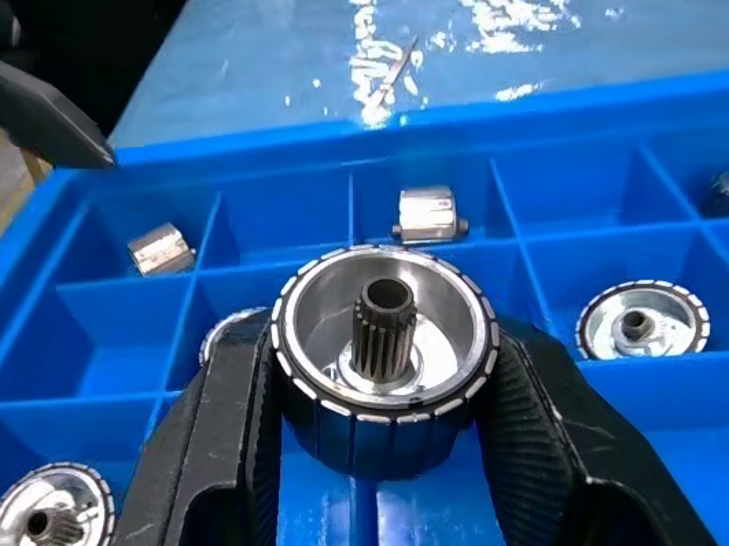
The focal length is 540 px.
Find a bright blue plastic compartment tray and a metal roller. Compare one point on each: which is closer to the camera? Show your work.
Bright blue plastic compartment tray: at (62, 354), depth: about 18.5 cm
Metal roller: at (385, 336), depth: about 7.6 cm
Depths: 7.6 < 18.5
Closer to the camera: metal roller
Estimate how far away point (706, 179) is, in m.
0.19
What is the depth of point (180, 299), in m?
0.18
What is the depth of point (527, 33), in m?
0.36
